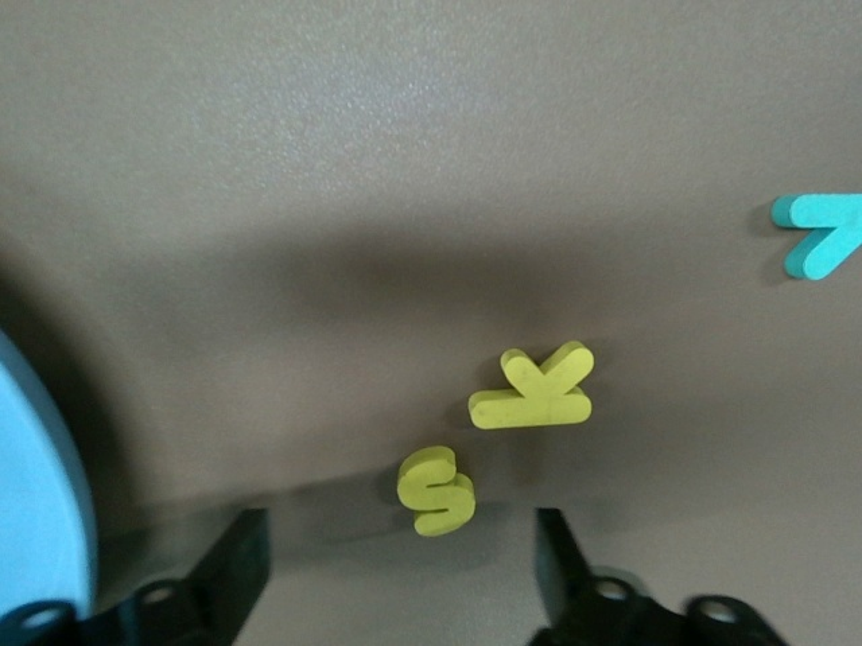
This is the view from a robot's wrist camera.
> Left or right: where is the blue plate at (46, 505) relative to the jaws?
left
